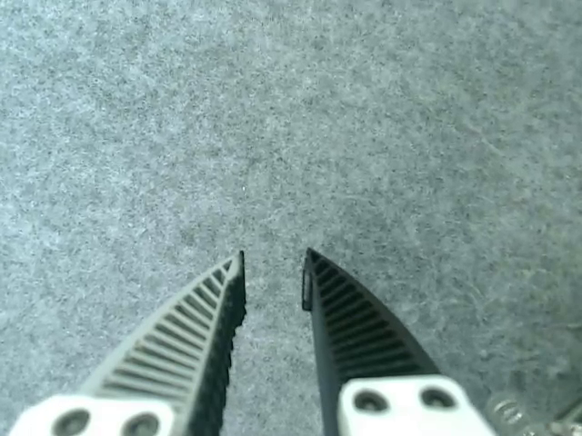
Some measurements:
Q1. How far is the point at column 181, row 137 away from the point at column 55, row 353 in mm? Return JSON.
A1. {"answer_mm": 131}

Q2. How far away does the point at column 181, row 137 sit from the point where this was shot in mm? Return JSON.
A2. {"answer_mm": 234}

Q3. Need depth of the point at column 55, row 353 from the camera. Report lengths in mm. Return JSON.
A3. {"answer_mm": 211}

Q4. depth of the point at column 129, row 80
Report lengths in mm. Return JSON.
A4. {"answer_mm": 239}

